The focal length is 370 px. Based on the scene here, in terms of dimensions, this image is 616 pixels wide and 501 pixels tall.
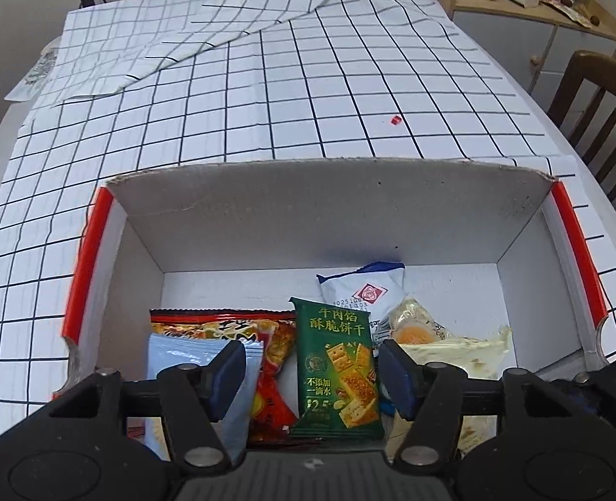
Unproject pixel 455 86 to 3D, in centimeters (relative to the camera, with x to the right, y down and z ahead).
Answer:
(18.8, -21.1, 41.1)

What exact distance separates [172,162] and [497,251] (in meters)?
0.314

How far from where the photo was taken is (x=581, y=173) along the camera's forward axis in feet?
1.117

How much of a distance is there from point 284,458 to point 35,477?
0.048 meters

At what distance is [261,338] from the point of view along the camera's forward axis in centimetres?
20.6

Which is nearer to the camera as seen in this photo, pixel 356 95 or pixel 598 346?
pixel 598 346

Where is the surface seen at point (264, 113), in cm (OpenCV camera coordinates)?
(-4.9, -15.1, 38.4)

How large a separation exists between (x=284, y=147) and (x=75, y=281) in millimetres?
246

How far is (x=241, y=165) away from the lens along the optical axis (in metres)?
0.194

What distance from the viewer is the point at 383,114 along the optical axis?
0.381 m

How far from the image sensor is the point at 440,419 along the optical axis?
0.233 feet

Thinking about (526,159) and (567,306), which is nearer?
(567,306)

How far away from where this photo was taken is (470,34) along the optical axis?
0.567 meters

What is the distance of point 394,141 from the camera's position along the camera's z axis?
35.7cm

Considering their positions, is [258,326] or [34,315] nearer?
[258,326]

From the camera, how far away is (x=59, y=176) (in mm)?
351

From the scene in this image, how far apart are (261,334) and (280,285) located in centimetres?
7.3

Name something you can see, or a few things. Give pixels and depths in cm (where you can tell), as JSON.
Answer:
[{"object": "checked tablecloth", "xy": [266, 103], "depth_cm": 39.3}, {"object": "red-and-gold packet", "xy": [266, 345]}, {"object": "white sachet", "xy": [365, 292], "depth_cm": 25.2}, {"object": "green cracker packet", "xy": [337, 369], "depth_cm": 20.2}, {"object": "white cardboard box", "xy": [316, 217], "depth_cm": 23.2}]
